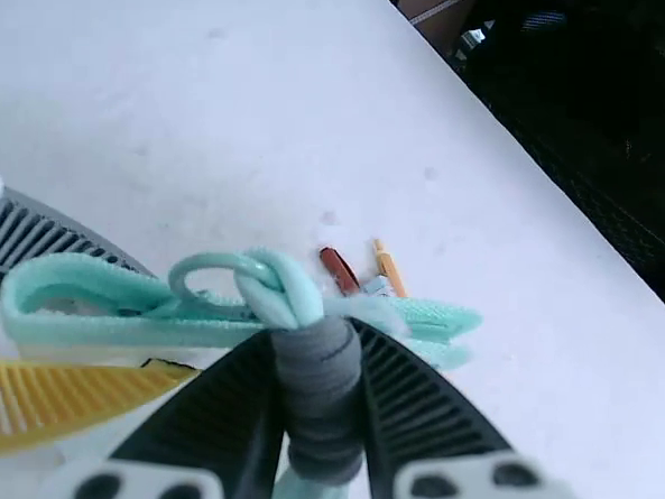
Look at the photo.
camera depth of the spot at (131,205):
346 mm
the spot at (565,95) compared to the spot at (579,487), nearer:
the spot at (579,487)
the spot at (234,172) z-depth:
381 mm
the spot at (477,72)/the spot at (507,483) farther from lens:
the spot at (477,72)
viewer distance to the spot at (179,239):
346 mm
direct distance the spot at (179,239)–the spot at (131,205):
39 mm
